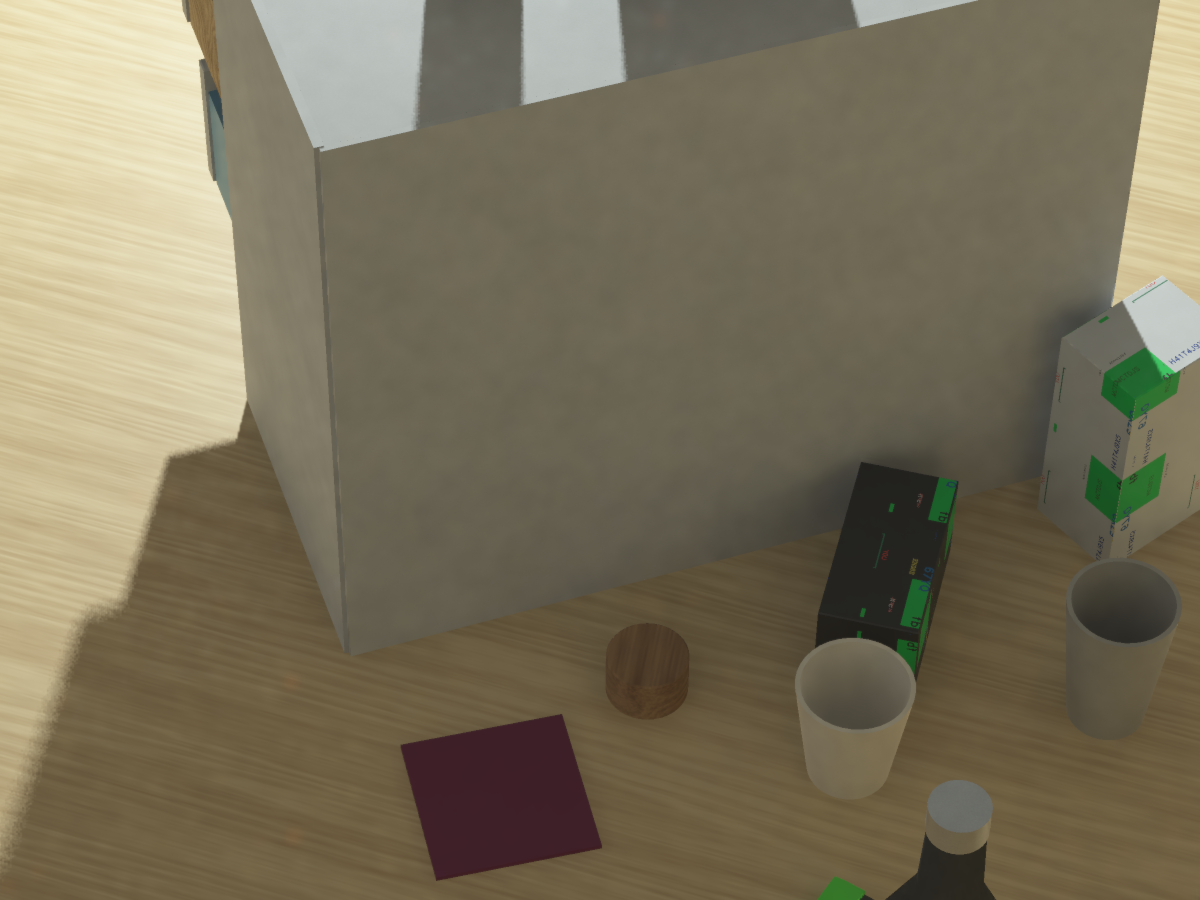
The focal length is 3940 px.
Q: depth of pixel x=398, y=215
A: 7.2 feet
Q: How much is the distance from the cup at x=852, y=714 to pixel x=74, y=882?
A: 1.6 feet
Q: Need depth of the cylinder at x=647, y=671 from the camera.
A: 7.9 feet
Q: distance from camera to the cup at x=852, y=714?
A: 7.9 feet
